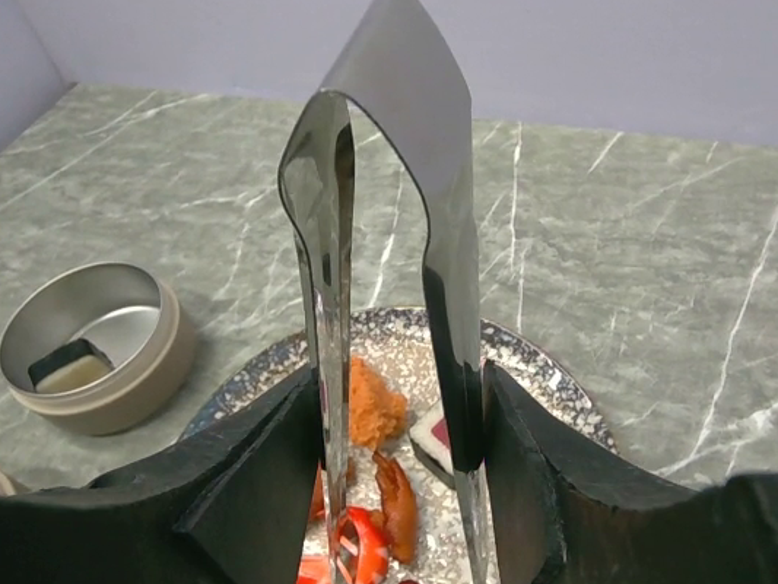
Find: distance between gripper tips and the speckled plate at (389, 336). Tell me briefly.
The speckled plate lies roughly 245 mm from the fingertips.
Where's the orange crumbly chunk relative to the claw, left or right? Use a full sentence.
To grasp the orange crumbly chunk, the jaws have to slide left.
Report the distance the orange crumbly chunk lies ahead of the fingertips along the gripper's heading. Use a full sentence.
In the pointing direction, the distance still to close between the jaws and the orange crumbly chunk is 87 mm.
